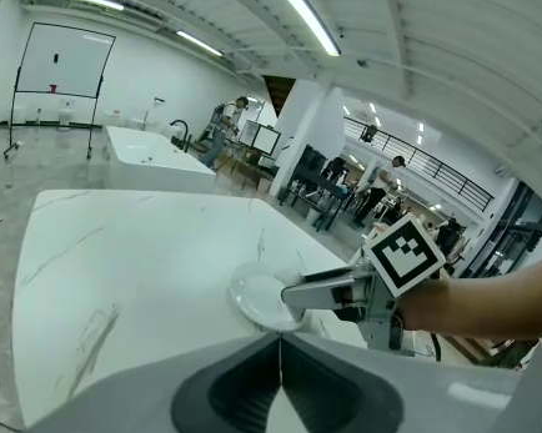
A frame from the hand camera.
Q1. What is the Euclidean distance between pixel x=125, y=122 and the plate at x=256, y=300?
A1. 5.6 m

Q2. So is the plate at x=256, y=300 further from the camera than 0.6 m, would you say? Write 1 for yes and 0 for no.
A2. 0

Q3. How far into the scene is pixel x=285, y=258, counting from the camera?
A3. 0.5 m

